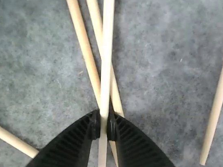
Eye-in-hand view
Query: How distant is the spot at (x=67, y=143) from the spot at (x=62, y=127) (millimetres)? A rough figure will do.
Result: 34 millimetres
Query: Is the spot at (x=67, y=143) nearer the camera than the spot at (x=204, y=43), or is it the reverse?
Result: the spot at (x=67, y=143)
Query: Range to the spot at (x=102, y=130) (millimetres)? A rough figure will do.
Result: 122 millimetres
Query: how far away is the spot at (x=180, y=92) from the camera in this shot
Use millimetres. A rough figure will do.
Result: 128 millimetres
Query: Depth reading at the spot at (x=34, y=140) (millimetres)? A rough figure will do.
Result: 127 millimetres
